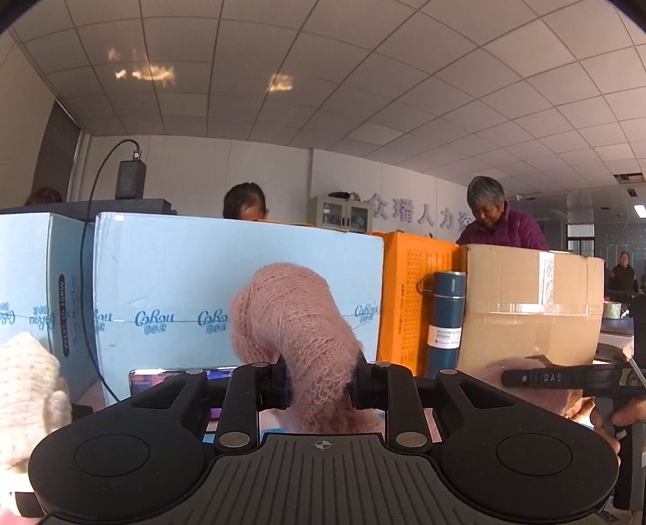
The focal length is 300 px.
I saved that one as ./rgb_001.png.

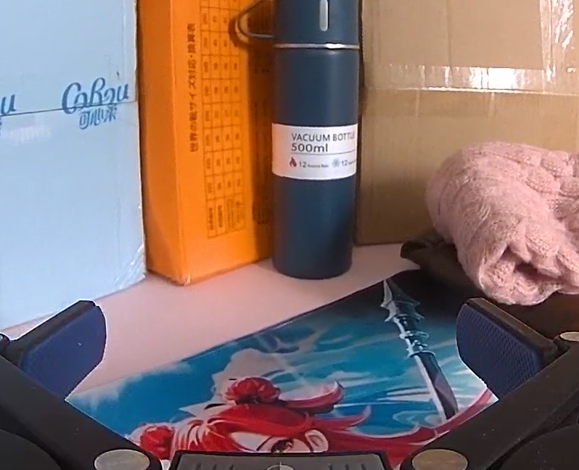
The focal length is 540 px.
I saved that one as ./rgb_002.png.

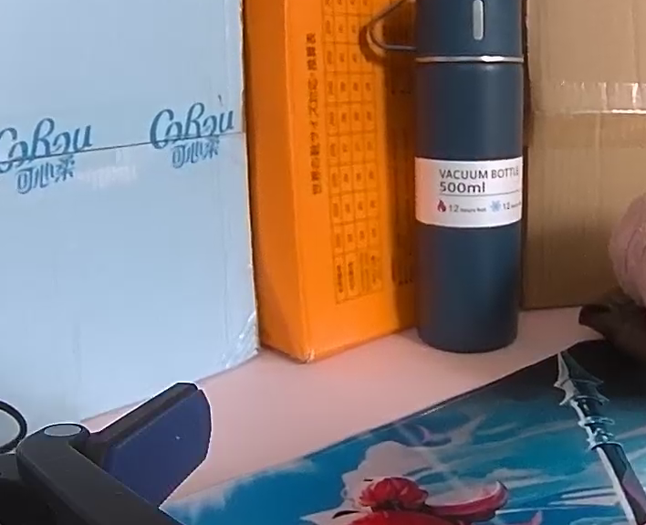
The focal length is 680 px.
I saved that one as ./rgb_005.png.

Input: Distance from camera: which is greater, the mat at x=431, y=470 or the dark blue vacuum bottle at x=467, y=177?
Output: dark blue vacuum bottle
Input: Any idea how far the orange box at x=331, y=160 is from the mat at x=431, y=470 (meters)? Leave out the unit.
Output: 0.19
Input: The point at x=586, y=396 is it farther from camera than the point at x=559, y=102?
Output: no
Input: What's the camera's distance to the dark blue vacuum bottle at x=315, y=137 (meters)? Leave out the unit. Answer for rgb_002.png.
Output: 0.38
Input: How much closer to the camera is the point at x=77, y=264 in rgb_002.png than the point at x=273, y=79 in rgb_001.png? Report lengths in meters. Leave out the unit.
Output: 1.99
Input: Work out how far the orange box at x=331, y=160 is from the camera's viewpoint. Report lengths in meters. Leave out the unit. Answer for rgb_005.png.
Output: 0.39
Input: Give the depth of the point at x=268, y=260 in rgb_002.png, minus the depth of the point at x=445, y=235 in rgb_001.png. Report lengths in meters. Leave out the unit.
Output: -4.62
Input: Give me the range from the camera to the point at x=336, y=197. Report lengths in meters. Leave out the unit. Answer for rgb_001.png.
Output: 4.09
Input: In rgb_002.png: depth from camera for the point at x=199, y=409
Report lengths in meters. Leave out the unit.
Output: 0.25
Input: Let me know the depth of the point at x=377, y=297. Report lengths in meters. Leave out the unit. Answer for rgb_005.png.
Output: 0.43
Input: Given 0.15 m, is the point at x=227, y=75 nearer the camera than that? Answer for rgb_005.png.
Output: no
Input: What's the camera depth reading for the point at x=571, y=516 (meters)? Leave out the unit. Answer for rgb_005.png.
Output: 0.23
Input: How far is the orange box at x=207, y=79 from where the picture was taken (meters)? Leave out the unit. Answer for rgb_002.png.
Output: 0.38
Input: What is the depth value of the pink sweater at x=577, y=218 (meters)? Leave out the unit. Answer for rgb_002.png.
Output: 0.32
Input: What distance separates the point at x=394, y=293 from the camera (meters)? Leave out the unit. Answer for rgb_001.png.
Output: 0.54
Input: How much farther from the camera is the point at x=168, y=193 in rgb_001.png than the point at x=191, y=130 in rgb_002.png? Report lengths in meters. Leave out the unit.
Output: 3.14
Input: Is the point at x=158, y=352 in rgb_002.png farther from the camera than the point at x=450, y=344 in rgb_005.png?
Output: no
